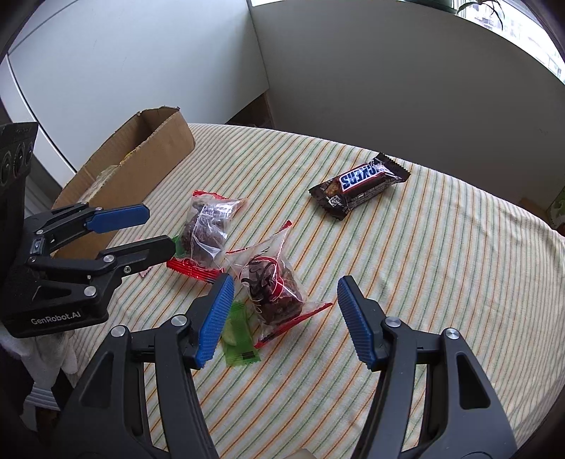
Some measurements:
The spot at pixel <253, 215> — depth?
19.3 cm or so.

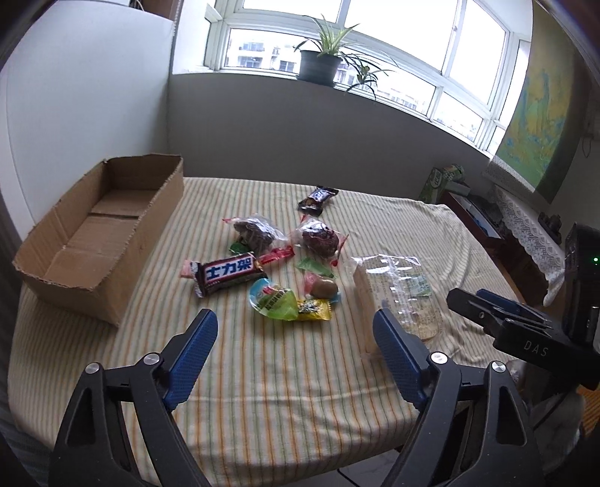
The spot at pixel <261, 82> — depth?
59.9 cm or so.

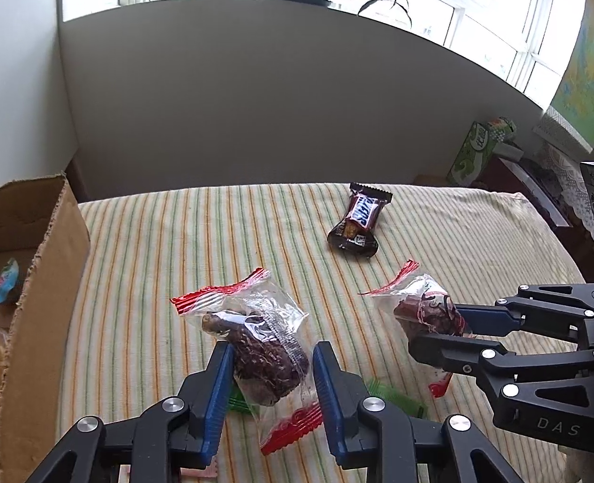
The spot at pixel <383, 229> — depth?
25.9 cm or so.

